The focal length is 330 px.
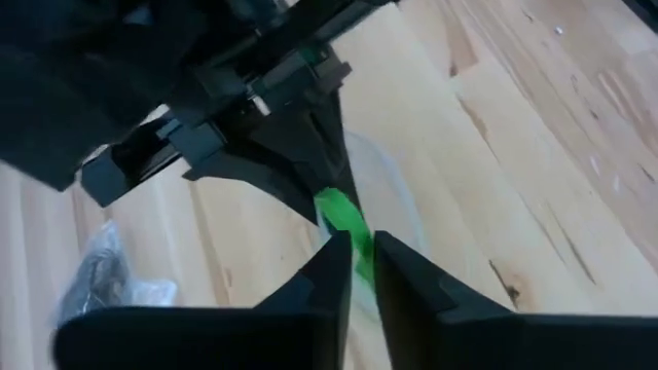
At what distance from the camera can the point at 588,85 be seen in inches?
9.87

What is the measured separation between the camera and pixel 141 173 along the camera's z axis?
0.158m

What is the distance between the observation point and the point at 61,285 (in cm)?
38.7

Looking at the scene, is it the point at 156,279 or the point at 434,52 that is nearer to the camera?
the point at 434,52

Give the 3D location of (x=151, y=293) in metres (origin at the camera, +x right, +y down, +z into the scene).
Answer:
(-0.176, 0.103, 0.322)

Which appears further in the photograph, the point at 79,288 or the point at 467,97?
the point at 79,288

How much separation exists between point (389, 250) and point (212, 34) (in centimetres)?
9.1

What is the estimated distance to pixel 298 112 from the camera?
128 millimetres

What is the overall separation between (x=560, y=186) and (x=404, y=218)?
11.6 centimetres

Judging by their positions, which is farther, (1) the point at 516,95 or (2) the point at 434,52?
(2) the point at 434,52

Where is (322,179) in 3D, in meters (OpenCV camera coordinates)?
(-0.004, -0.004, 0.142)

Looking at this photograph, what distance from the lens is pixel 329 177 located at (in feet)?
0.464

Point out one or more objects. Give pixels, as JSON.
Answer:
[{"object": "green band", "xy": [348, 228]}]

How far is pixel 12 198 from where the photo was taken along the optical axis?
45.1 centimetres

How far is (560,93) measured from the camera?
0.256m

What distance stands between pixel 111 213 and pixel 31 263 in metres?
0.138

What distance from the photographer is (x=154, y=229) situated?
35.8cm

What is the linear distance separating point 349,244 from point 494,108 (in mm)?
233
